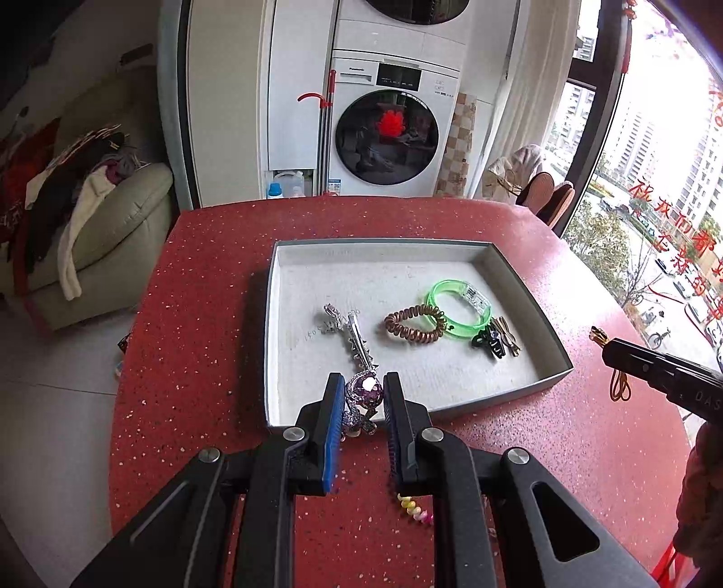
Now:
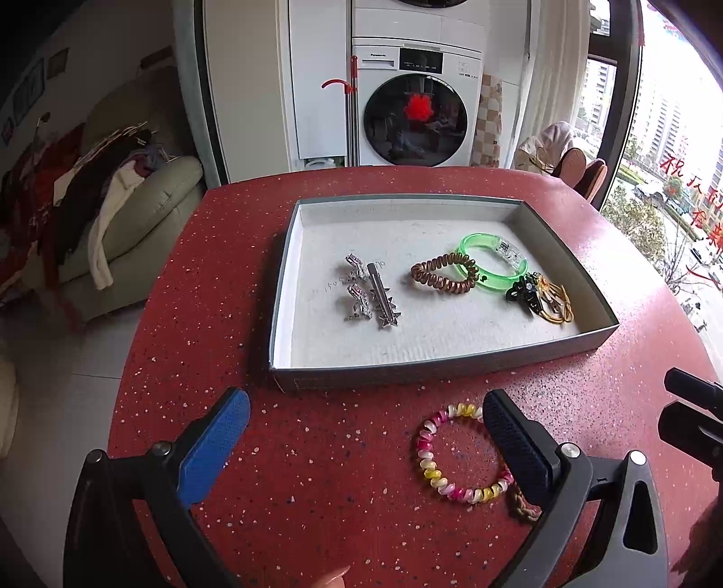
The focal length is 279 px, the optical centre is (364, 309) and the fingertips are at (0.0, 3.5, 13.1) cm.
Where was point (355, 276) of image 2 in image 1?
[334, 327]
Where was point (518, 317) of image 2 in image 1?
[482, 362]
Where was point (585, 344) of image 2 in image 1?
[541, 387]
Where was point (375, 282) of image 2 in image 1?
[353, 333]
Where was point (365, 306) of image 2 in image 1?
[344, 356]
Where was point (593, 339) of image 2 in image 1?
[548, 383]
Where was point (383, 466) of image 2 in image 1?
[367, 499]
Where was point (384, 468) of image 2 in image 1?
[368, 501]
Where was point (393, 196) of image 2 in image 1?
[367, 240]
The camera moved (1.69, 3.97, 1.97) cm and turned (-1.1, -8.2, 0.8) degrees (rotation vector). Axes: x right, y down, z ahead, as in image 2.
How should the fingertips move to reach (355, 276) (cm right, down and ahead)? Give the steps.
Same point in image 1: (334, 327)
Lens distortion: small
Corrected for the turn = (334, 327) rotated by (1.1, 8.2, -0.8) degrees = (374, 322)
Shift in y = 322 − 276 = 46 px
Pixels from centre = 322 − 309 = 13 px
Depth = (focal length × move down − pixels from centre × move ahead) / shift = (279 × 3.97 − 13 × 1.97) / 46 = (1107.63 − 25.61) / 46 = 1082.02 / 46 = 23.5 cm
Right of the camera = (x − centre x) × depth / focal length = (355 − 364) × 23.5 / 279 = -0.8 cm
Down from the camera = (y − centre y) × depth / focal length = (276 − 309) × 23.5 / 279 = -2.8 cm
Offset = (right, down, depth) − fingertips = (-0.8, -2.8, 23.5) − (0.0, 3.5, 13.1) = (-0.8, -6.3, 10.4) cm
Between the fingers? no
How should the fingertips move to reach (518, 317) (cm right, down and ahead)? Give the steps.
Same point in image 1: (482, 362)
Lens distortion: too large to triangulate
Estimated depth ≈ 22.1 cm
Right of the camera ≈ 13.7 cm
Down from the camera ≈ 0.7 cm
Offset = (right, down, depth) − fingertips = (13.7, 0.7, 22.1) − (0.0, 3.5, 13.1) = (13.7, -2.8, 9.0) cm
Between the fingers? no
